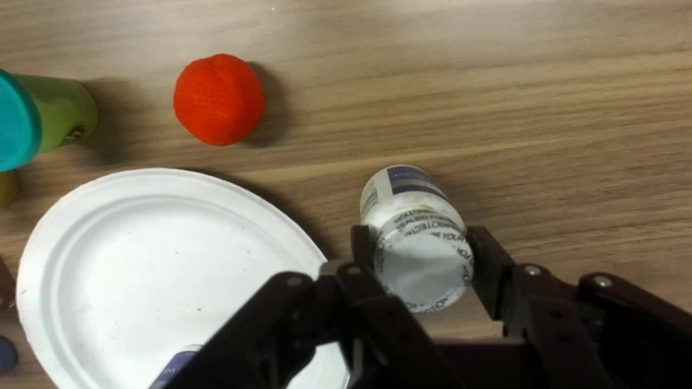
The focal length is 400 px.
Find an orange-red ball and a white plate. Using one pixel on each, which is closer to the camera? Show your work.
Orange-red ball: pixel (219, 100), depth ~ 18.4 cm
White plate: pixel (162, 259), depth ~ 26.1 cm
Depths: 18.4 < 26.1
Closer to the camera: orange-red ball
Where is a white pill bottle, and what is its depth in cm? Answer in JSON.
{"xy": [408, 197], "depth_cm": 17.1}
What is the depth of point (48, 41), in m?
0.230
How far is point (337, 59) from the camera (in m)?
0.217
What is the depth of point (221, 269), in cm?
25.9
